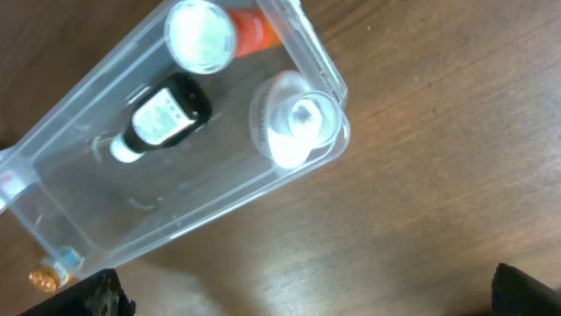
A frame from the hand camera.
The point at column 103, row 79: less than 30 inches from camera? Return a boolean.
true
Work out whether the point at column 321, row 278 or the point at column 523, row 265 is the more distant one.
the point at column 321, row 278
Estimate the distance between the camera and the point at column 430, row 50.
10.6 inches
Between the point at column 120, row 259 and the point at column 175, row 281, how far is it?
3.3 inches
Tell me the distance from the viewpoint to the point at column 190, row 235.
16.8 inches
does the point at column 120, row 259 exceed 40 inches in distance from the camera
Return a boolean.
false
